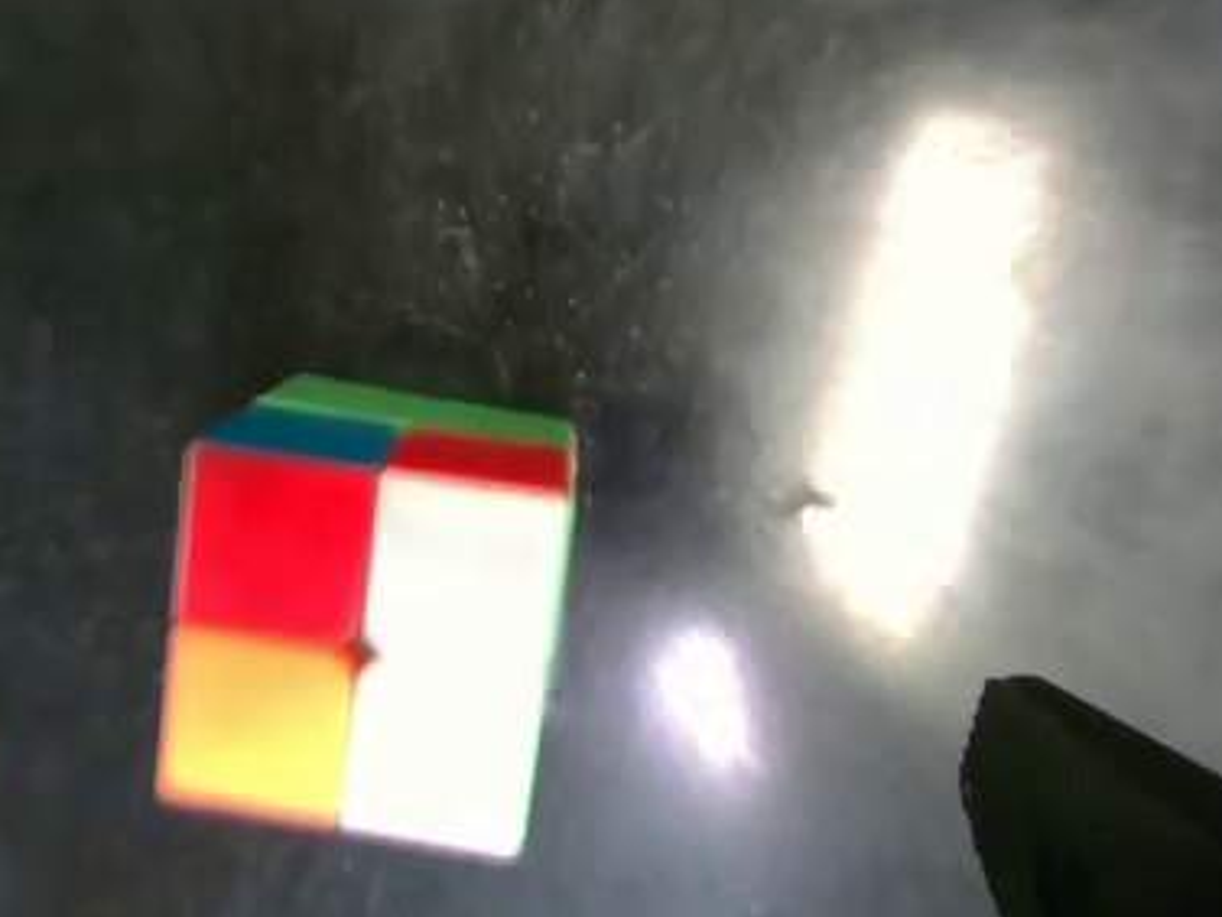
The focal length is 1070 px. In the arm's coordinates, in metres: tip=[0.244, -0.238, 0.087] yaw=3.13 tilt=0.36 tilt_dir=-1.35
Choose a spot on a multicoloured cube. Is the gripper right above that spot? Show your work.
Multicoloured cube: pixel (372, 616)
Where the gripper would land: (515, 551)
Error right in the picture: about -0.018 m
Error up in the picture: about -0.010 m
Picture right, in the arm's axes = (cos(yaw), sin(yaw)) = (cos(3.13), sin(3.13)) = (-1.000, 0.012)
Picture up, in the arm's axes = (-sin(yaw), cos(yaw)) = (-0.012, -1.000)
Move = error right * picture right + error up * picture up = -0.018 * (-1.000, 0.012) + (-0.010) * (-0.012, -1.000) = (0.018, 0.010) m
Goal = tip + move = (0.244, -0.238) + (0.018, 0.010) = (0.262, -0.228) m
Length of the move = sqrt(0.018^2 + 0.010^2) = 0.021 m
Lined up (within 0.02 m)? 0.021 >= 0.02, so no
